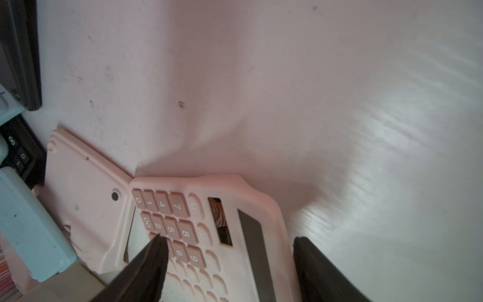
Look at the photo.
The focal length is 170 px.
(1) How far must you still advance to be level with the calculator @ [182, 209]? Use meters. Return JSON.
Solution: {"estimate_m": 0.020}
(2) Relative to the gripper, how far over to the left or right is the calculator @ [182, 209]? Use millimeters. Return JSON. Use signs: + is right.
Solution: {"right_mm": -34}
